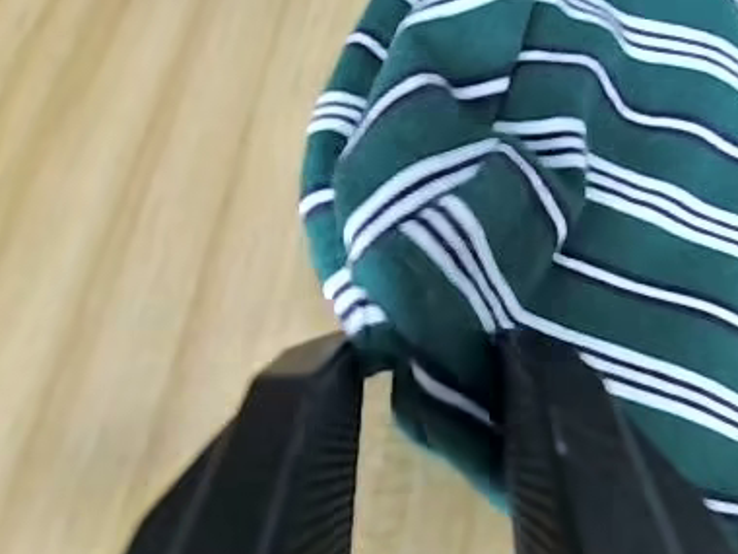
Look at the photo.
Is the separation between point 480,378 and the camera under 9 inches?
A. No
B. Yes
B. Yes
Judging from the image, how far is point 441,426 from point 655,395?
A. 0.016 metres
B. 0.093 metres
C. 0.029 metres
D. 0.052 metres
D. 0.052 metres
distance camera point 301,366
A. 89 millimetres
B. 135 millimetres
A. 89 millimetres
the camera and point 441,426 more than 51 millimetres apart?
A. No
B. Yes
B. Yes
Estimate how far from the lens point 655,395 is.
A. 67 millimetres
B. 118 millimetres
B. 118 millimetres
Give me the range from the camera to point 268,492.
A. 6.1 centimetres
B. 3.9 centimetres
A. 6.1 centimetres
